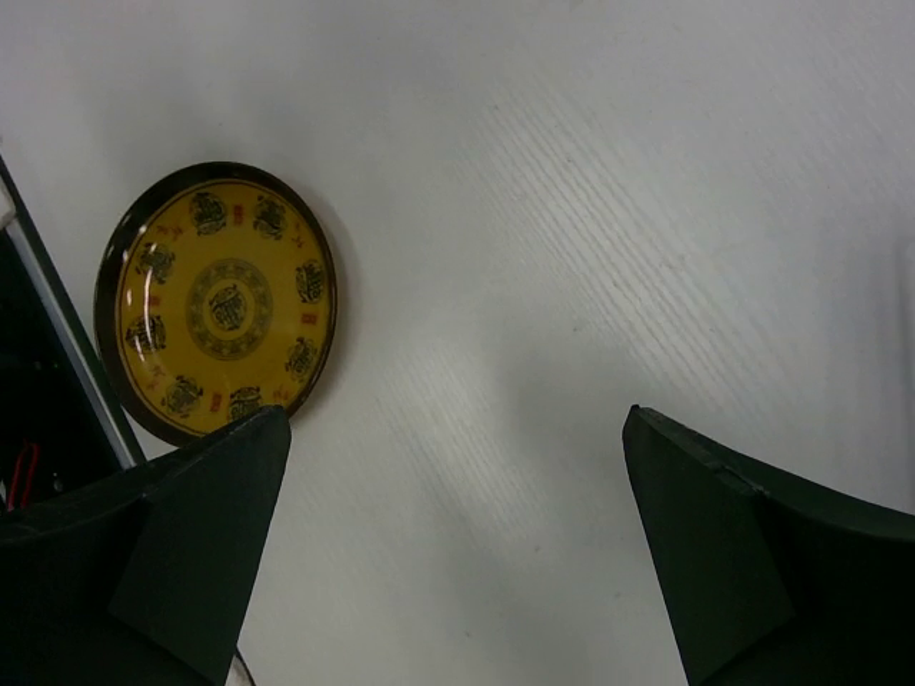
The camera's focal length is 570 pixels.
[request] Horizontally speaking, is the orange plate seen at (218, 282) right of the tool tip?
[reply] no
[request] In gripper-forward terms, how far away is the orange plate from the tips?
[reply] Estimated 14.0 cm.
